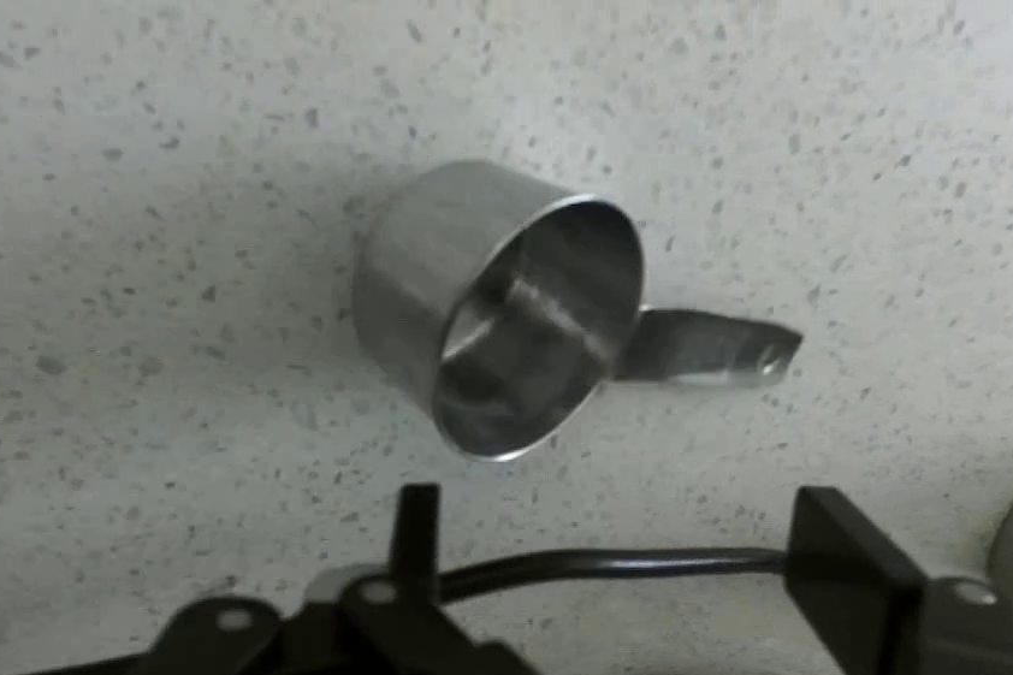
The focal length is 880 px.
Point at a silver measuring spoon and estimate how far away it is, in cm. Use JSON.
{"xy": [414, 279], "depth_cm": 16.9}
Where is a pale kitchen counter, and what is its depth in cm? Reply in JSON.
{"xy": [72, 215], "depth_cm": 16.9}
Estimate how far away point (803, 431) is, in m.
0.250
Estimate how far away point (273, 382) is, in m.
0.197
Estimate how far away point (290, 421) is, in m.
0.203
